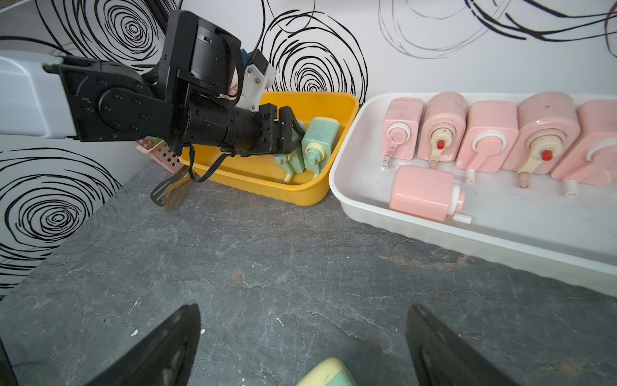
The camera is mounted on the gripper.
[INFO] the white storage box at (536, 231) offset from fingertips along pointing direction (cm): 16.1
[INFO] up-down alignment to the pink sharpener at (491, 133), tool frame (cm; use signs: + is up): 2.6
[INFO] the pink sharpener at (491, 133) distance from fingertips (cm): 33.5
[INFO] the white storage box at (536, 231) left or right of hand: right
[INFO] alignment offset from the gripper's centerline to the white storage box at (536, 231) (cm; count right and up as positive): 29.2, -7.3
